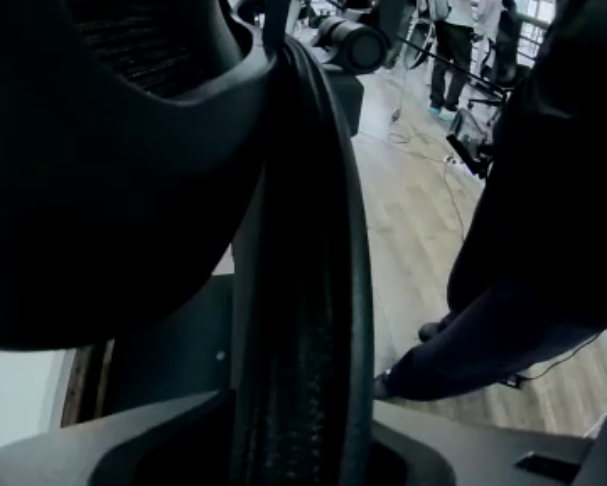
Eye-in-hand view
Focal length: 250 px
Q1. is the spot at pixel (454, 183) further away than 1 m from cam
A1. Yep

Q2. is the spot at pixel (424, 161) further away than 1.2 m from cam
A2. Yep

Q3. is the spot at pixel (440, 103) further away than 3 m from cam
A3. Nope

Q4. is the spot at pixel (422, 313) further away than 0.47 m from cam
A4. Yep

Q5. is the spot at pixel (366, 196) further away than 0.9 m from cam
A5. Yep

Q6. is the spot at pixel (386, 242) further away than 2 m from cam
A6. Nope

